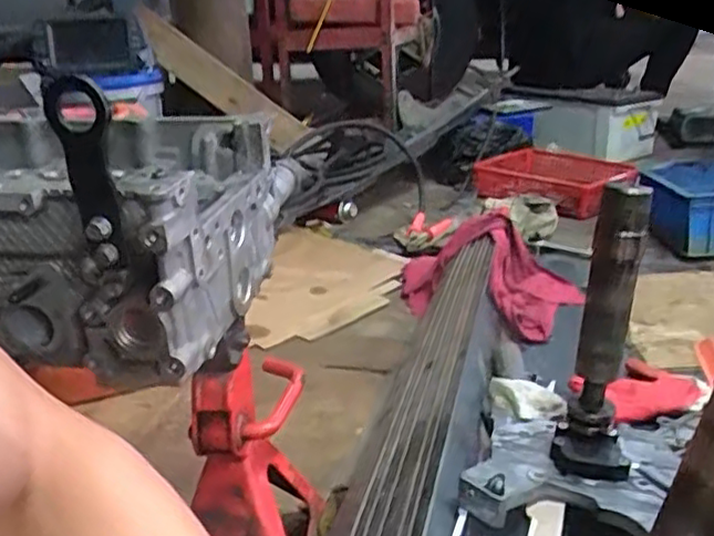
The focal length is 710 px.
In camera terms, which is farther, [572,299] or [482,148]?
[482,148]

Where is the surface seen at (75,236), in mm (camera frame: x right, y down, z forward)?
(-205, -23, 521)

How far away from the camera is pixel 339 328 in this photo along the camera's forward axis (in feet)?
4.013

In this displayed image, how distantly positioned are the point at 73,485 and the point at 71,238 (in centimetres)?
24.0

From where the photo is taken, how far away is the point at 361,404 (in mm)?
1001

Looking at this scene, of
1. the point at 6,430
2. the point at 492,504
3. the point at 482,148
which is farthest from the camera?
the point at 482,148

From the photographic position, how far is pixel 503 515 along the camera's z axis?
0.672 meters

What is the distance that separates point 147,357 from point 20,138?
1.235ft

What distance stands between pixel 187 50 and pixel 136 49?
40.7 centimetres

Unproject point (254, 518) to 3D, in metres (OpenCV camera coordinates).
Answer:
(-0.091, 0.221, 0.630)

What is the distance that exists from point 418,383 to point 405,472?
18.7cm

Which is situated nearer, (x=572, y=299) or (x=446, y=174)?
(x=572, y=299)

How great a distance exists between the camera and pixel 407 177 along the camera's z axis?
221.6cm

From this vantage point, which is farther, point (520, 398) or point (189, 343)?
point (520, 398)

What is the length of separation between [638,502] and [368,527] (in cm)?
26.4

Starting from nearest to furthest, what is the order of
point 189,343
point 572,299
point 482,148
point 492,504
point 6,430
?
point 6,430, point 189,343, point 492,504, point 572,299, point 482,148

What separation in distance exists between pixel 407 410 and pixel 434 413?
0.059 meters

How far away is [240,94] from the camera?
2619 mm

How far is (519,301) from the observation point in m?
1.198

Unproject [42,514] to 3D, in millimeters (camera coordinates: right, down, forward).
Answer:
(-144, 113, 327)

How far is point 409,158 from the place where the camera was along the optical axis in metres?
2.270

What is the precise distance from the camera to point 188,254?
0.512m

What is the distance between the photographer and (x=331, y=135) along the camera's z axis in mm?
2585
